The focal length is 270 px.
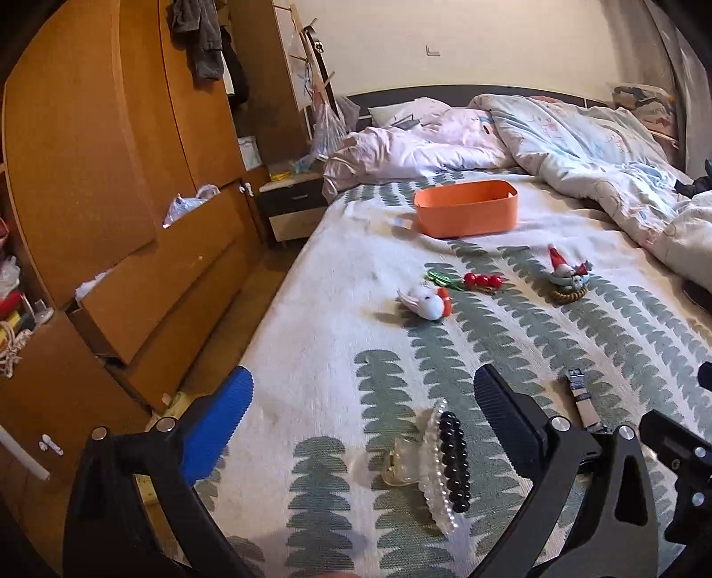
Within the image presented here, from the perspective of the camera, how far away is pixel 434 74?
126.3 centimetres

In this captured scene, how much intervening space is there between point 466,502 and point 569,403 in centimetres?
13.4

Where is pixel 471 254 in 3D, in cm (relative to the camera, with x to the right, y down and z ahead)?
(17.9, -5.4, 40.4)

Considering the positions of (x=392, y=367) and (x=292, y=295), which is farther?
(x=292, y=295)

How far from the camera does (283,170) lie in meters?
1.70

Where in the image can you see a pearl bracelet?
(434, 479)

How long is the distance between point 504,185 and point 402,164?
0.43 metres

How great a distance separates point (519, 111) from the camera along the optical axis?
0.86 meters

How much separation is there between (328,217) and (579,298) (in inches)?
26.47

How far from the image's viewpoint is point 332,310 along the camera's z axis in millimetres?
352

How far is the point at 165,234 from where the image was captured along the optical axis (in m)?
0.68

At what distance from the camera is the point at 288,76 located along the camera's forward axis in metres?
1.26

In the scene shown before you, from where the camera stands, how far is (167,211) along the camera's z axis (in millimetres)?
861

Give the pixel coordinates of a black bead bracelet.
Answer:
[453, 458]

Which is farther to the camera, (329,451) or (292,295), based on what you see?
(292,295)

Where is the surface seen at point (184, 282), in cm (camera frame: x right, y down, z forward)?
(-56.4, -2.3, 76.6)

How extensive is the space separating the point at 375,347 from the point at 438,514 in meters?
0.18

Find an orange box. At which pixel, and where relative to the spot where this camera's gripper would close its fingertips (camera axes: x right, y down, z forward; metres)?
(467, 213), offset (0.189, -0.165, 0.302)

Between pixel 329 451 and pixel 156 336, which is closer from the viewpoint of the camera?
pixel 329 451

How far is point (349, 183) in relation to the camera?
3.204ft
